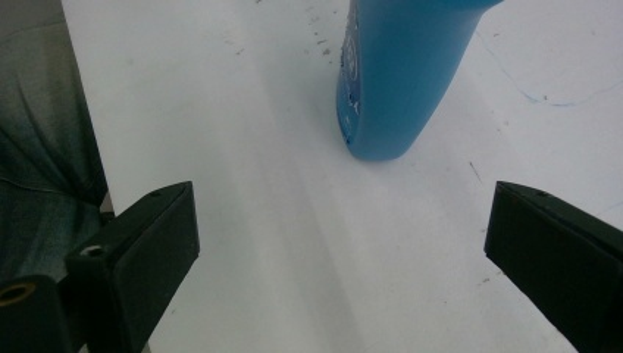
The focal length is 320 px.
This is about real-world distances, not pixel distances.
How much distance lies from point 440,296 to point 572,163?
0.132 m

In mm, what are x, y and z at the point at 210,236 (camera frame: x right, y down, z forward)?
(-67, 40, 213)

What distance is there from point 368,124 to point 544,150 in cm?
14.2

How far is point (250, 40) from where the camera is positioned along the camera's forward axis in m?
0.255

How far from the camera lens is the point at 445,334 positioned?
19.1 cm

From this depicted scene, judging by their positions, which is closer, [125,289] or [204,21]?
[125,289]

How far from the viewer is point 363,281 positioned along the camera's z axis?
20.2cm

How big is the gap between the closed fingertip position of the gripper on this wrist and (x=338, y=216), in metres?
0.104

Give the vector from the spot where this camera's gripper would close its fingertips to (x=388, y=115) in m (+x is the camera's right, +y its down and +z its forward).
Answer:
(0.030, -0.037, 0.049)

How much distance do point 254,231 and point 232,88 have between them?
0.110m

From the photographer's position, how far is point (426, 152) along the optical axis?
22.5 cm

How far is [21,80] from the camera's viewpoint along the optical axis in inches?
14.43

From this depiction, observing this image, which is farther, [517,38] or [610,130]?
[517,38]

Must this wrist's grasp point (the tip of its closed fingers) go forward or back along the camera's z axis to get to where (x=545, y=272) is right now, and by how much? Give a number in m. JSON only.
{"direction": "back", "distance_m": 0.037}

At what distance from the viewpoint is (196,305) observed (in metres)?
0.201

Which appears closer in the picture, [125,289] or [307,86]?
[125,289]

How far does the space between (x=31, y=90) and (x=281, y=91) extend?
0.331 metres

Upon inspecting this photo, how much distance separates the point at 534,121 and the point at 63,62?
1.618 feet

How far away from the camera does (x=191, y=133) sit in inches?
9.23

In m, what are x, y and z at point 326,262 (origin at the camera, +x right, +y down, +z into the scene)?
(0.010, 0.056, 0.206)

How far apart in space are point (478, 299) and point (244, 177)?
0.558ft

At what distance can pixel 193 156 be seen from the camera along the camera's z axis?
229mm

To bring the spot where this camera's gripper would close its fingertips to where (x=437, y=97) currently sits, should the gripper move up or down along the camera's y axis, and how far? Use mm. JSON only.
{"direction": "up", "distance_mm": 44}

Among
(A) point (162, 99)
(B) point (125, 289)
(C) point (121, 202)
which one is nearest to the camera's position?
(B) point (125, 289)

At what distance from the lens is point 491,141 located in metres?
0.225

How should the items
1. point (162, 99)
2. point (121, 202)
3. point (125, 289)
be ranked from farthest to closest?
point (162, 99)
point (121, 202)
point (125, 289)

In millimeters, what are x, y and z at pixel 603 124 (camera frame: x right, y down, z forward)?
(208, -37, 226)
